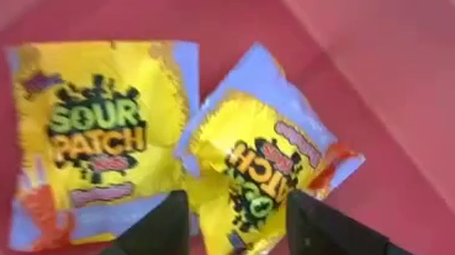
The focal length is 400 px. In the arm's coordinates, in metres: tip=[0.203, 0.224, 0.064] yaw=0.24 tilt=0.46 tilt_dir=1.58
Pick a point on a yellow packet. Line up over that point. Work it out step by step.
Yellow packet: pixel (255, 179)
Where the gripper would land: (215, 199)
Offset right in the image ≈ 0.014 m
Offset up in the image ≈ 0.008 m
Image right, in the arm's axes = (cos(yaw), sin(yaw)) = (cos(0.24), sin(0.24)) = (0.971, 0.238)
Image up, in the arm's axes = (-sin(yaw), cos(yaw)) = (-0.238, 0.971)
Move = offset right × image right + offset up × image up = 0.014 × (0.971, 0.238) + 0.008 × (-0.238, 0.971) = (0.012, 0.011) m
Target = tip + move = (0.203, 0.224) + (0.012, 0.011) = (0.215, 0.235) m
Distance to move = √(0.012² + 0.011²) = 0.016 m
Lined up to begin with (within 0.02 m)? 0.016 < 0.02, so yes
